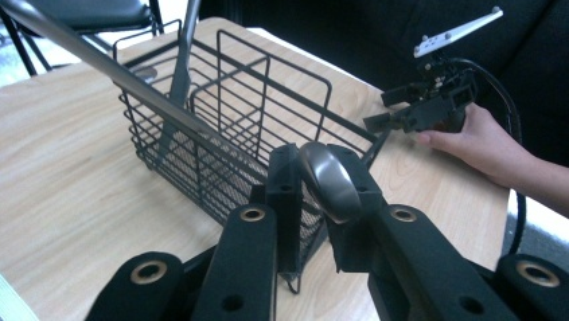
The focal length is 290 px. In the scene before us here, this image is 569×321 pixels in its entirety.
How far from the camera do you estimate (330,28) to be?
1.30 meters

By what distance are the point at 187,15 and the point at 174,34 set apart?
31.7 centimetres

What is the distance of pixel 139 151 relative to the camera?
301mm

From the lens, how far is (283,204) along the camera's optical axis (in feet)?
0.26

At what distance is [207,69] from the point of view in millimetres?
466

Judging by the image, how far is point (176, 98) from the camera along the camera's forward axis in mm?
259

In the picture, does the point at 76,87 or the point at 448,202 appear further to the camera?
the point at 76,87

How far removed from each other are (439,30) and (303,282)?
1.12m

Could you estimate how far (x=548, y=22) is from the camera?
87.2 centimetres

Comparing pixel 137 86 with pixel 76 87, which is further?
pixel 76 87

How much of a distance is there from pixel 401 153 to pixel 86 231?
1.201ft

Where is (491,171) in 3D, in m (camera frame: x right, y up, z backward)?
(0.251, -0.013, -0.352)

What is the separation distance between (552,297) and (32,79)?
1.738 feet

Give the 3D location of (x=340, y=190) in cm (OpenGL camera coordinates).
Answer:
(1.4, -0.7, -7.4)

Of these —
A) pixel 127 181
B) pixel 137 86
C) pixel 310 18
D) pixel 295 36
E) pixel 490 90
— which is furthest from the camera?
pixel 295 36

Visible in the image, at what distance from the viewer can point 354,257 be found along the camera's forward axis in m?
0.08

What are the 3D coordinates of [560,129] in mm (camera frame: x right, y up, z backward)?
(942, 106, -994)

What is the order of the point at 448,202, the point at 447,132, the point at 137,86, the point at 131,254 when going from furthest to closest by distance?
the point at 447,132
the point at 448,202
the point at 131,254
the point at 137,86

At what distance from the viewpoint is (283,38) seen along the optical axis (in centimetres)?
148.7

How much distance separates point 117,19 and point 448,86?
3.172 ft

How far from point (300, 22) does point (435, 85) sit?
3.868ft

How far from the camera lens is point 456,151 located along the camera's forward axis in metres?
0.36

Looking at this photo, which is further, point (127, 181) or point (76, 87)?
point (76, 87)
